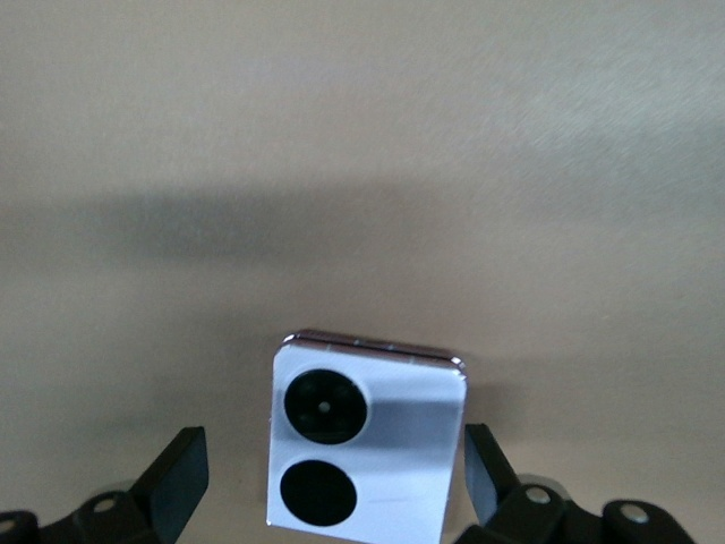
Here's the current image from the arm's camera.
the phone at pixel <365, 448> sideways distance from gripper: 11 millimeters to the right.
